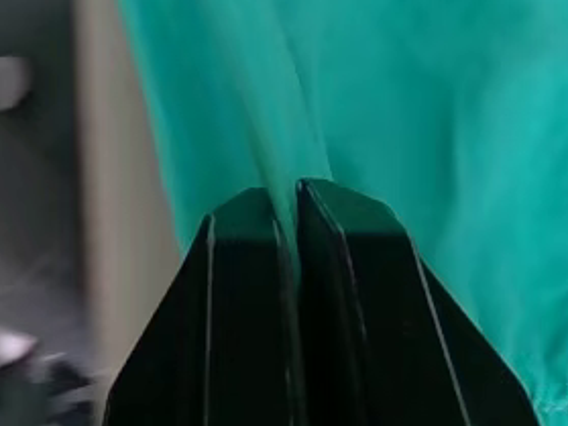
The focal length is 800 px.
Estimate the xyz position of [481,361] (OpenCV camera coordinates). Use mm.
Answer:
(17, 13, 69)

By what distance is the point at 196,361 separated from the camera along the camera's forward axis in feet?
0.215

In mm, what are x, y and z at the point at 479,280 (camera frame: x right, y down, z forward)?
(30, 10, 127)

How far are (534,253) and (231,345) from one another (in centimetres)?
7.7

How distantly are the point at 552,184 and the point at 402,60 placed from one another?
3.4cm

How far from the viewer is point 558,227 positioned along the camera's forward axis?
13.1 centimetres

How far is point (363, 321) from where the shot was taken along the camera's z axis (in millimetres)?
68

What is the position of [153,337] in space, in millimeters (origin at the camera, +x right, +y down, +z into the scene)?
(-11, 11, 69)

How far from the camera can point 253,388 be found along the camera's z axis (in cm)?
6.3

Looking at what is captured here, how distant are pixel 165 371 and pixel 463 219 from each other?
0.076 meters

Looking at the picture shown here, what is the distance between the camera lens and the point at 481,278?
12.7cm

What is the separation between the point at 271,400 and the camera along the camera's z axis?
0.062m

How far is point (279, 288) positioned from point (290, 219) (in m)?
0.026

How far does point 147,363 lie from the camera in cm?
6.6

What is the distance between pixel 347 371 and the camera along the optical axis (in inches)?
2.56

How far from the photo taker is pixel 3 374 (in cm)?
84.3

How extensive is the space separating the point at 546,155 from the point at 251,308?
8.3cm
